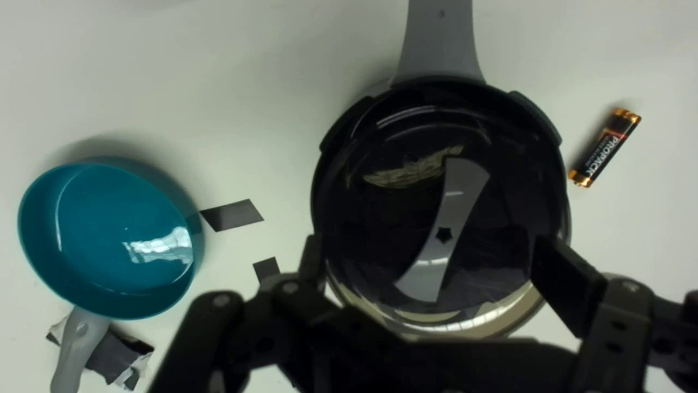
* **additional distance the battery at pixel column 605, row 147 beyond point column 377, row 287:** 5.2cm
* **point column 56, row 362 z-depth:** 33.0cm
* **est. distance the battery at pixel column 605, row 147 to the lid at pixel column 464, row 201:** 13.1cm
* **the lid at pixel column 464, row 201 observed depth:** 16.4cm
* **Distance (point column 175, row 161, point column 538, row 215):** 21.7cm
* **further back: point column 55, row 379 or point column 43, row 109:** point column 55, row 379
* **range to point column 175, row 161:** 26.2cm
